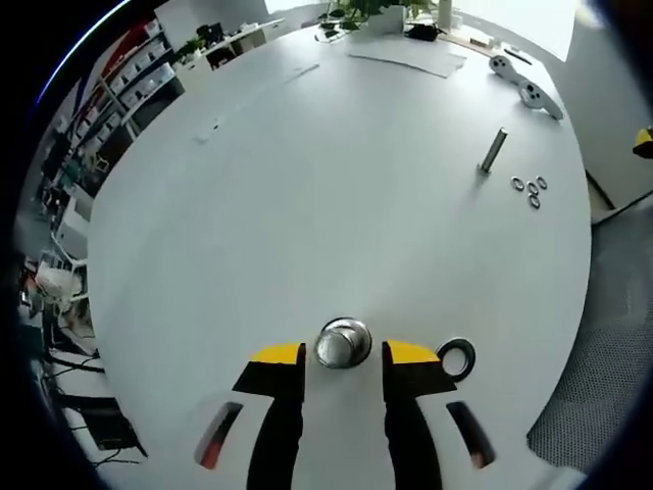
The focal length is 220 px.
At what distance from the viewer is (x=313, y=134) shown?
0.239 meters

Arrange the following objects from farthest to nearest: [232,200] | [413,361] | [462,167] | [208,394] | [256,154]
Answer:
[256,154] > [232,200] > [462,167] > [208,394] > [413,361]

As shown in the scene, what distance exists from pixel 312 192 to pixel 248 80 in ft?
1.470

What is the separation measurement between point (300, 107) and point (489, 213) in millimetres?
288

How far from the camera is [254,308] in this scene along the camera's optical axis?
168mm

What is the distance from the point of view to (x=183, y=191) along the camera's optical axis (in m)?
0.243

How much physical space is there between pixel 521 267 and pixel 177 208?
0.410 m

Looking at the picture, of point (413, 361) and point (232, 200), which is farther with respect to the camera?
point (232, 200)

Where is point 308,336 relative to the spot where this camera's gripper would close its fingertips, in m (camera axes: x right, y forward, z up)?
(-0.022, 0.031, -0.018)

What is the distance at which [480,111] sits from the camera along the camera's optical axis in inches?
9.12

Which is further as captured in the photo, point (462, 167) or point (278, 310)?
point (462, 167)

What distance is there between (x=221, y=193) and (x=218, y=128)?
0.178m

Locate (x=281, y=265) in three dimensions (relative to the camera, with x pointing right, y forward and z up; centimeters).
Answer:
(-5.1, 17.9, -1.5)

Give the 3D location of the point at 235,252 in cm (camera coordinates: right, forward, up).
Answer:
(-10.2, 19.1, -0.5)

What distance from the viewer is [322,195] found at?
20.1 centimetres

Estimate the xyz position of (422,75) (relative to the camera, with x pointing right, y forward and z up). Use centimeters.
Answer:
(15.4, 28.6, 32.4)

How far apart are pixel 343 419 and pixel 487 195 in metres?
0.241

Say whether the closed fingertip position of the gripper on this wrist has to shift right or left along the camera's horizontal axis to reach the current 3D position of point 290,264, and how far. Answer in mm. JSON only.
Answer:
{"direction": "left", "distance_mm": 40}

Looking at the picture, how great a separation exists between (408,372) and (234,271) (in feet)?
0.562

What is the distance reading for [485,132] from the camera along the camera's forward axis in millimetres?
213

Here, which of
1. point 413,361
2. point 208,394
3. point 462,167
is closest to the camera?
point 413,361

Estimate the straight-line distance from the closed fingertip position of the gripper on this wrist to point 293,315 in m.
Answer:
0.052

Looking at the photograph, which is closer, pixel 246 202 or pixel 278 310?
pixel 278 310

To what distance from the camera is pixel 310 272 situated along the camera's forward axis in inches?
6.86

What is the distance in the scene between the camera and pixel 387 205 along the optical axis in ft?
0.615

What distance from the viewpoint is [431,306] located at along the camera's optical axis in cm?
15.1

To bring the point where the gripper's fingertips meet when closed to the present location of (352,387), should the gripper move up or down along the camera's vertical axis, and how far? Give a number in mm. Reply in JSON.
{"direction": "down", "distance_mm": 53}
